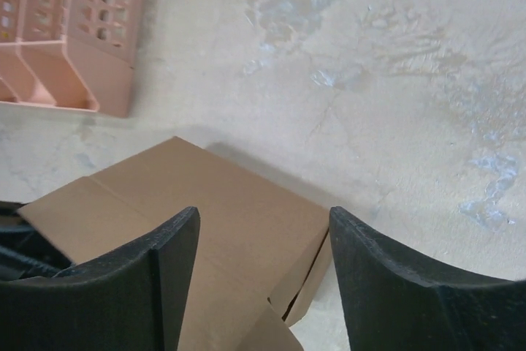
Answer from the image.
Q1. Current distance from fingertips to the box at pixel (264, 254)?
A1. 2.3 inches.

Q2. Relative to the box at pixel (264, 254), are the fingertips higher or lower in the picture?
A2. Higher.

